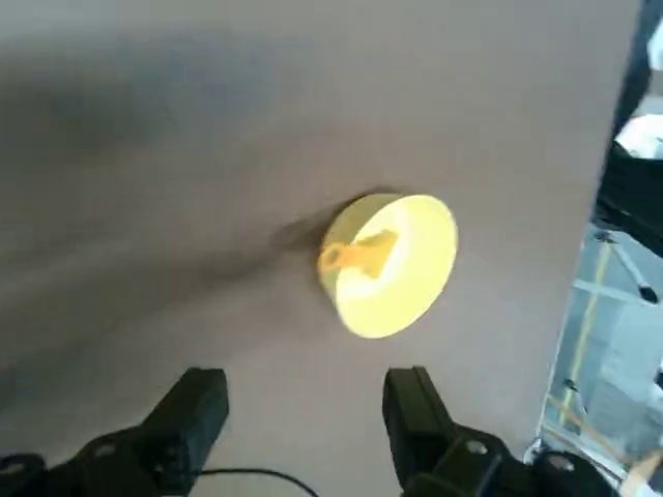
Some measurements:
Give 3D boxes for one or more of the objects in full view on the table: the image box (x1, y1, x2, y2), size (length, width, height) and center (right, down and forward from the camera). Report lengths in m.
- yellow cup: [318, 194, 458, 339], [0.116, 0.114, 0.045], [0.041, 0.009, 0.325] m

